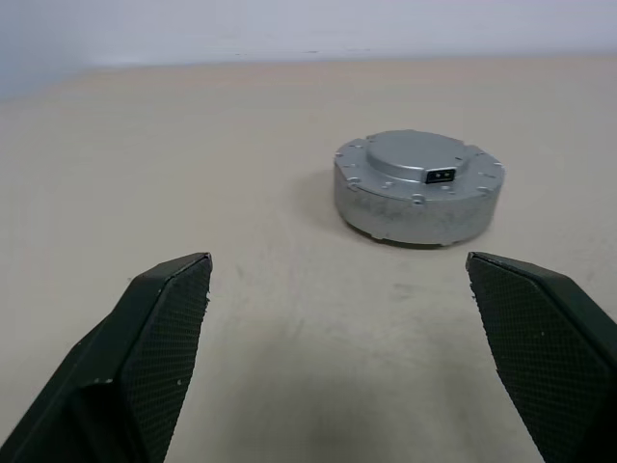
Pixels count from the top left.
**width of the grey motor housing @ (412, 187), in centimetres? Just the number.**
8.2

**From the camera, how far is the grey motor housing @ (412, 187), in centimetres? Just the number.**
18.1

